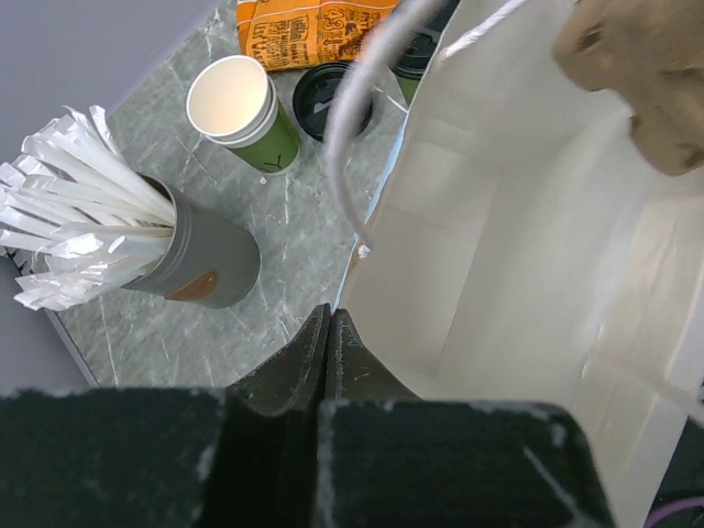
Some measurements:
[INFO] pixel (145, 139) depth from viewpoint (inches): 23.8
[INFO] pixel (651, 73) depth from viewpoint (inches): 4.7
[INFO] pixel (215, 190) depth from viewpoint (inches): 21.8
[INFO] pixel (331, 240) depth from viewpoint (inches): 19.5
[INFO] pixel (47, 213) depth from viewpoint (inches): 14.2
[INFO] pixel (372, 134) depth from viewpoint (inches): 20.2
